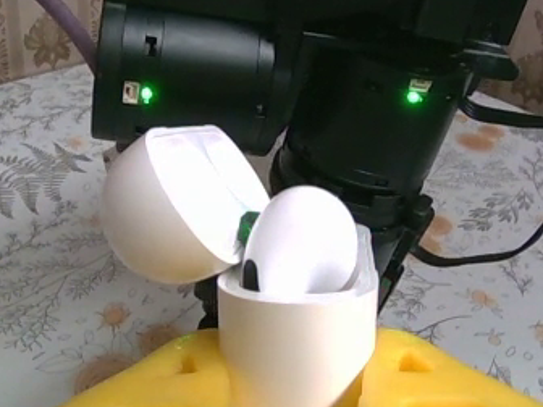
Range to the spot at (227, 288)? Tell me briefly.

Estimated at 0.08 m.

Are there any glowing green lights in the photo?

Yes, two

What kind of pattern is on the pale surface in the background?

A floral and leaf pattern

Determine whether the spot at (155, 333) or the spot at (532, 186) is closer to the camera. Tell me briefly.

The spot at (155, 333), by the look of it.

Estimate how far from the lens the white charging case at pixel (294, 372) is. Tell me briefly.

The depth is 0.08 m.

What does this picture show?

Yellow gripper fingers are around an open white case with a rounded white piece inside, in front of black robot parts with green lights, over a floral-patterned surface.

